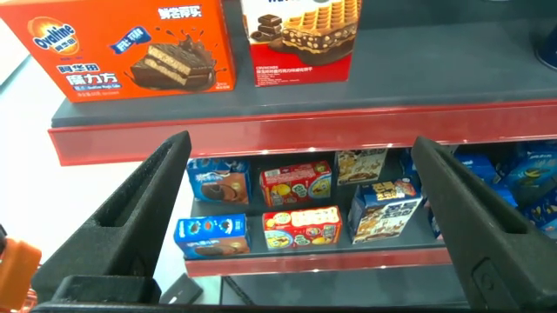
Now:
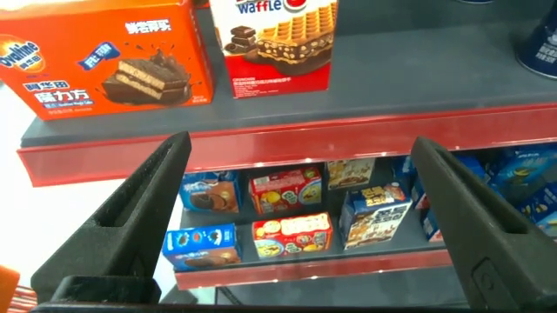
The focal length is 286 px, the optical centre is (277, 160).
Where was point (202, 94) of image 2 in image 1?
[225, 81]
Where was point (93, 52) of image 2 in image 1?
[125, 36]
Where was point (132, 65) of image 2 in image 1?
[161, 50]
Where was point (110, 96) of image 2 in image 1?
[137, 80]
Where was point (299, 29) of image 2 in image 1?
[325, 19]
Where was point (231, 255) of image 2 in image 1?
[240, 244]
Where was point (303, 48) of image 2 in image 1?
[326, 38]
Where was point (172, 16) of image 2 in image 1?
[203, 3]
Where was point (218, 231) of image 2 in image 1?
[229, 221]
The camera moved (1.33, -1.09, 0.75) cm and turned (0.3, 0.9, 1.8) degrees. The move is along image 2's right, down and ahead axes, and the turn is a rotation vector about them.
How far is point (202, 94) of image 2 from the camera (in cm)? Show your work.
Same point in image 1: (225, 81)
Lens distortion: small
Without the rotation = (225, 81) rotated by (-0.3, -0.9, -1.8) degrees = (218, 84)
Parallax in x = 218 − 202 = 16 px
Pixels from centre = 218 − 277 = -59 px
Depth = (focal length × move right − pixels from centre × move ahead) ÷ parallax = (286 × 1.33 − (-59) × 0.75) ÷ 16 = (380.38 − (-44.25)) ÷ 16 = 424.63 ÷ 16 = 26.5 cm
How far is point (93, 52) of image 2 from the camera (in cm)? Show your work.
Same point in image 1: (125, 36)
Lens distortion: small
Without the rotation = (125, 36) rotated by (-0.3, -0.9, -1.8) degrees = (116, 42)
Parallax in x = 116 − 93 = 23 px
Pixels from centre = 116 − 277 = -161 px
Depth = (focal length × move right − pixels from centre × move ahead) ÷ parallax = (286 × 1.33 − (-161) × 0.75) ÷ 23 = (380.38 − (-120.75)) ÷ 23 = 501.13 ÷ 23 = 21.8 cm
